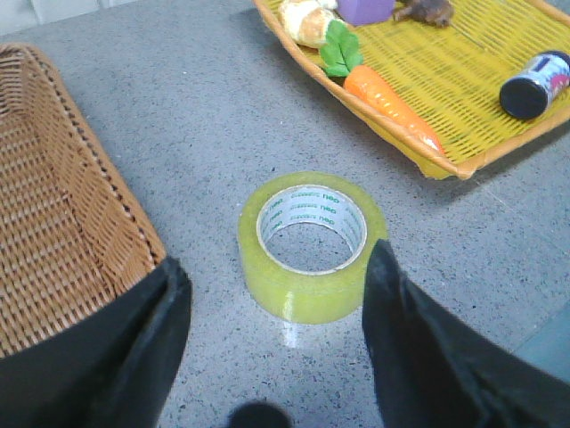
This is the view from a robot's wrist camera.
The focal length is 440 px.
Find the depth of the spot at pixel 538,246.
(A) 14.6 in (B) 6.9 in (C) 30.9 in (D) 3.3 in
(A)

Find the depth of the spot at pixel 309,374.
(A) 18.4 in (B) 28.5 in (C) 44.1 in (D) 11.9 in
(D)

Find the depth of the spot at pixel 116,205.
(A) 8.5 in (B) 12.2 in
(B)

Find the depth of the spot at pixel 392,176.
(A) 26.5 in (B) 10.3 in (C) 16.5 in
(C)

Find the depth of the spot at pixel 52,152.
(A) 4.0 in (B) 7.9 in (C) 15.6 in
(C)

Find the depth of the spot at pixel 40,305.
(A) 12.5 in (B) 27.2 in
(A)

